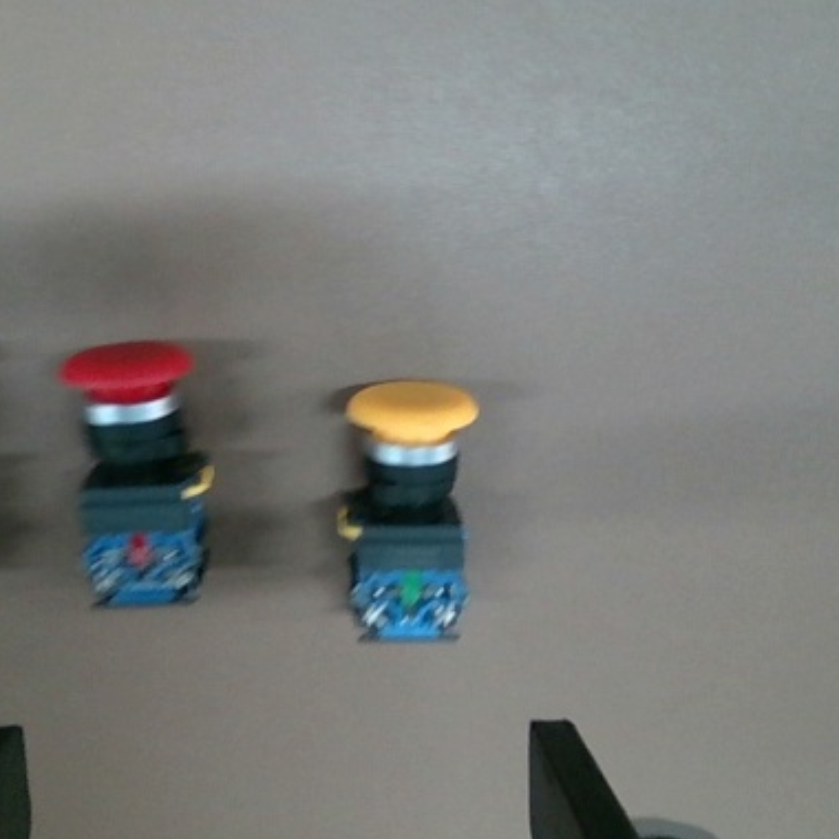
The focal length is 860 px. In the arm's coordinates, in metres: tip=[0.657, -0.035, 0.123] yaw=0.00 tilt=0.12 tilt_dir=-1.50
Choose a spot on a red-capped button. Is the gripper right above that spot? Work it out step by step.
Red-capped button: at (120, 374)
Spot straight below the gripper: (294, 514)
Gap right in the image ≈ -0.048 m
Gap up in the image ≈ 0.055 m
Image right, in the arm's axes = (cos(yaw), sin(yaw)) = (cos(0.00), sin(0.00)) = (1.000, 0.000)
Image up, in the arm's axes = (-sin(yaw), cos(yaw)) = (0.000, 1.000)
Move = gap right * image right + gap up * image up = -0.048 * (1.000, 0.000) + 0.055 * (0.000, 1.000) = (-0.048, 0.055) m
Target = tip + move = (0.657, -0.035) + (-0.048, 0.055) = (0.609, 0.020) m
Length of the move = sqrt((-0.048)^2 + 0.055^2) = 0.073 m
Lined up (within 0.02 m)? 0.073 >= 0.02, so no
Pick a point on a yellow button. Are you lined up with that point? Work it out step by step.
Yellow button: at (405, 411)
Spot straight below the gripper: (294, 514)
Gap right in the image ≈ 0.035 m
Gap up in the image ≈ 0.041 m
Image right, in the arm's axes = (cos(yaw), sin(yaw)) = (cos(0.00), sin(0.00)) = (1.000, 0.000)
Image up, in the arm's axes = (-sin(yaw), cos(yaw)) = (0.000, 1.000)
Move = gap right * image right + gap up * image up = 0.035 * (1.000, 0.000) + 0.041 * (0.000, 1.000) = (0.035, 0.041) m
Target = tip + move = (0.657, -0.035) + (0.035, 0.041) = (0.692, 0.006) m
Length of the move = sqrt(0.035^2 + 0.041^2) = 0.054 m
Lined up (within 0.02 m)? 0.054 >= 0.02, so no
